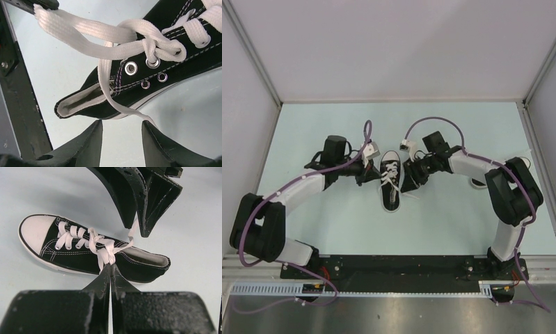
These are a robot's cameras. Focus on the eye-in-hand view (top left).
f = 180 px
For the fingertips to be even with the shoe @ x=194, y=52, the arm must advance 2.0 cm.
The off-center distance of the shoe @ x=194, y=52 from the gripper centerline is 4.9 cm right.
